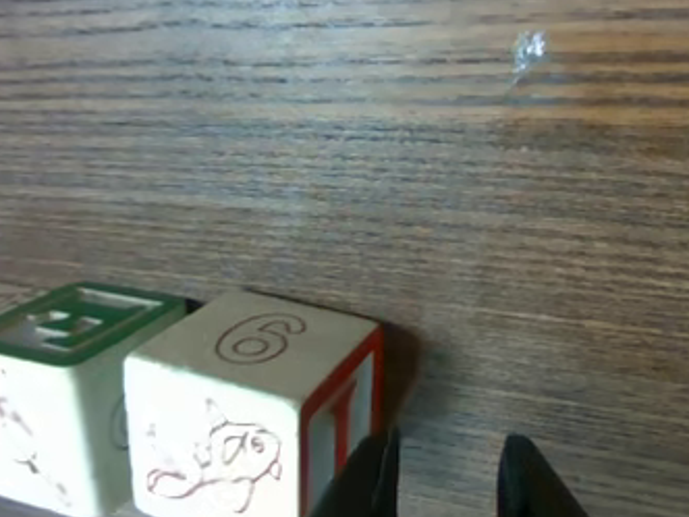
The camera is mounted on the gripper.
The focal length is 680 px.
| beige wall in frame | no |
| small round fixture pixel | not visible |
| the point at (162,177) distance from viewpoint | 13.2 cm |
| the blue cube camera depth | not in this picture |
| Distance (the point at (264,9), the point at (451,162)) | 4.0 cm |
